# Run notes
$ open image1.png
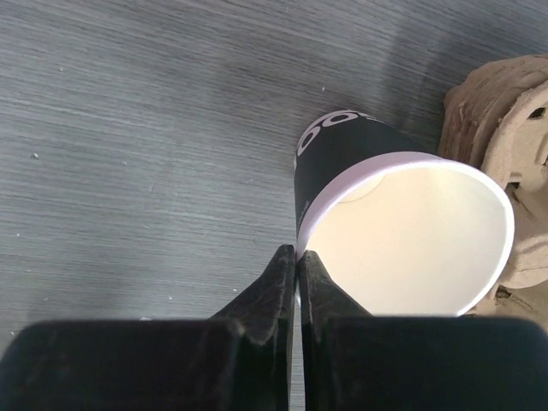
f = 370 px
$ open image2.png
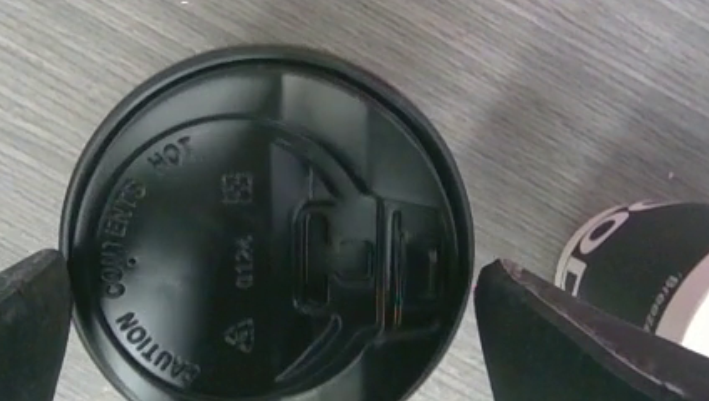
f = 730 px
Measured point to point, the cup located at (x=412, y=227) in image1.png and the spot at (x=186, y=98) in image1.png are 13.8 centimetres apart.
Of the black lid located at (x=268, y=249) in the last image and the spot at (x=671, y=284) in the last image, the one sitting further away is the spot at (x=671, y=284) in the last image.
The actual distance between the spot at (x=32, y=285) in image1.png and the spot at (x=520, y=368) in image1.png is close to 28.1 centimetres.
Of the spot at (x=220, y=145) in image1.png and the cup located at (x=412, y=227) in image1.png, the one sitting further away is the spot at (x=220, y=145) in image1.png.
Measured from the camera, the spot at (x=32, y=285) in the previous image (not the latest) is 24.7 centimetres away.
